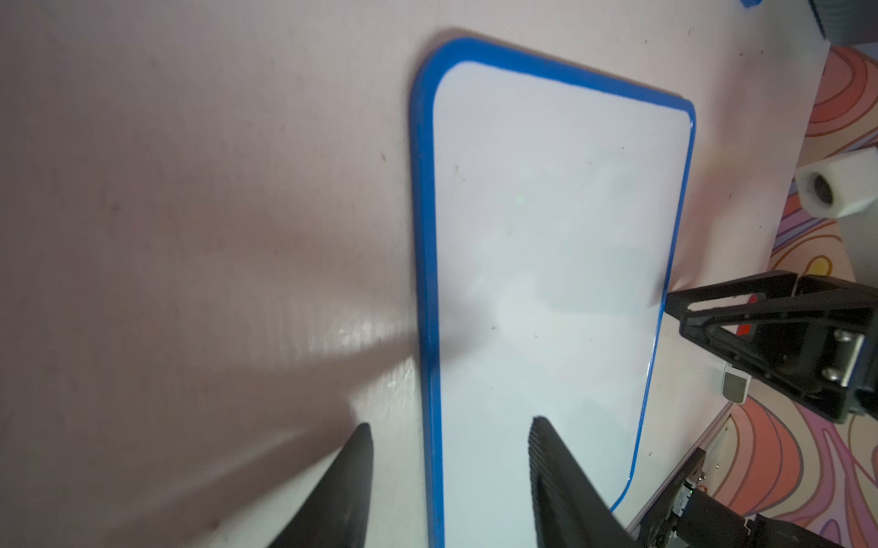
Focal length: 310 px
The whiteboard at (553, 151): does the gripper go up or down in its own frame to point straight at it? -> up
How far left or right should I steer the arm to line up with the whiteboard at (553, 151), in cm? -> right: 4.6cm
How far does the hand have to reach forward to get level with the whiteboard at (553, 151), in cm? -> 7.0cm
